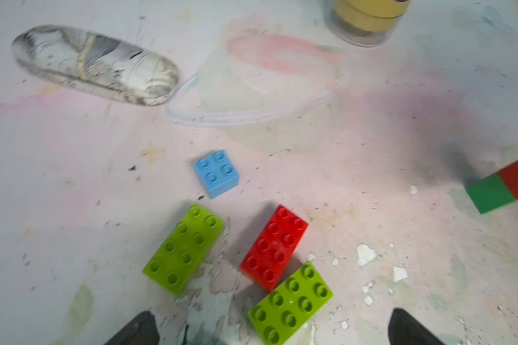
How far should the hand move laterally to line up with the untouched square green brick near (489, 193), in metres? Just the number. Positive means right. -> +0.227
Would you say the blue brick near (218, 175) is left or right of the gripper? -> left
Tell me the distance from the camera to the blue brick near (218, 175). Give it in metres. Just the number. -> 0.220
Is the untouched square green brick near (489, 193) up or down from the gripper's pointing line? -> down
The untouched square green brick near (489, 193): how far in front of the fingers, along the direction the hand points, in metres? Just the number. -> 0.153
